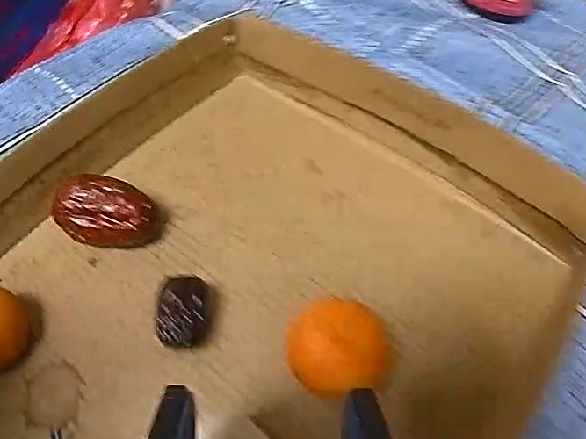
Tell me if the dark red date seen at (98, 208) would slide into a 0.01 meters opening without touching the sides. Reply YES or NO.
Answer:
NO
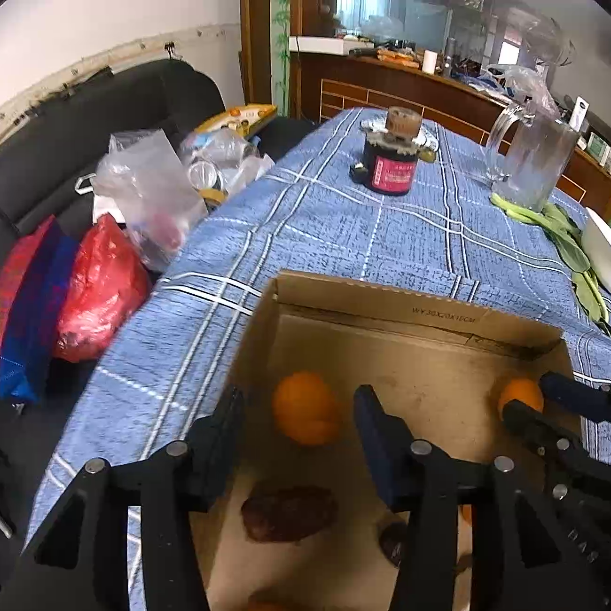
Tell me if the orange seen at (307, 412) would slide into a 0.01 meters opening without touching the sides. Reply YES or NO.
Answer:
NO
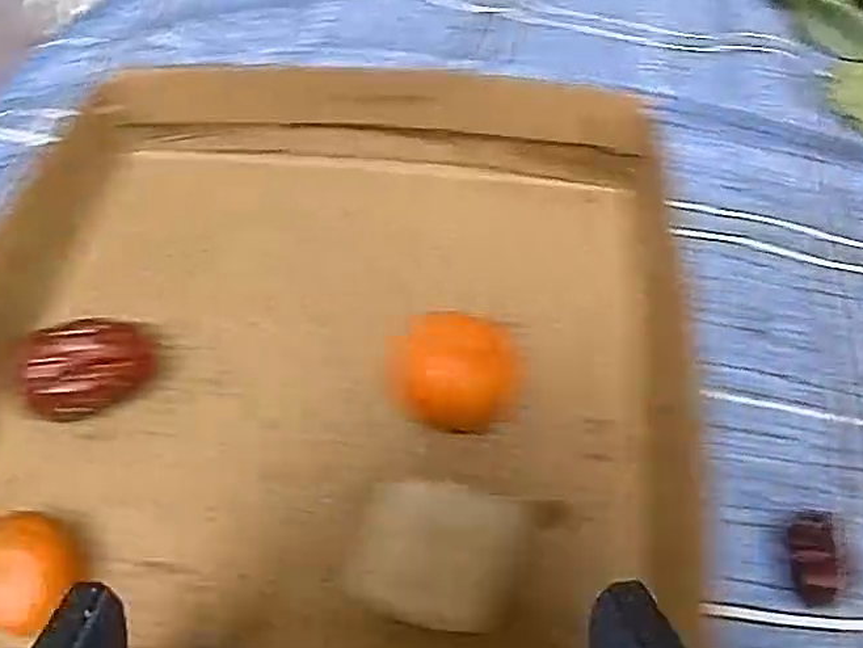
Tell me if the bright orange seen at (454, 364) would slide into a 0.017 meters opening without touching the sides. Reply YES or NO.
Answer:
NO
